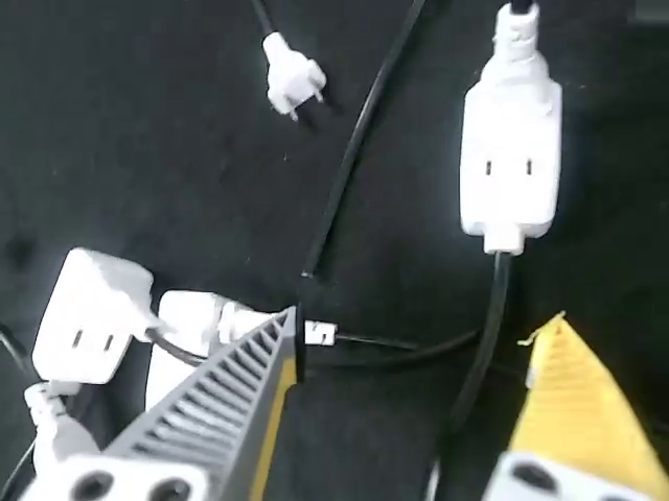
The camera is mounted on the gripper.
1. Which is nearer to the camera, would you say: pixel (284, 158) or pixel (392, 323)?
Pixel (392, 323)
2. At what distance from the camera does the outlet socket @ (510, 157) appear? Roughly is fine.
About 152 millimeters
3. Nearer to camera: pixel (206, 385), or pixel (490, 434)?
Pixel (206, 385)
4. What's the range from the camera to pixel (642, 349)? Roughly is fine.
About 146 millimeters
5. 350 millimeters — is pixel (319, 454) closer than that to the camera?
Yes
6. Determine whether pixel (527, 293) is positioned at a distance of less than 300 millimeters from the camera.
Yes
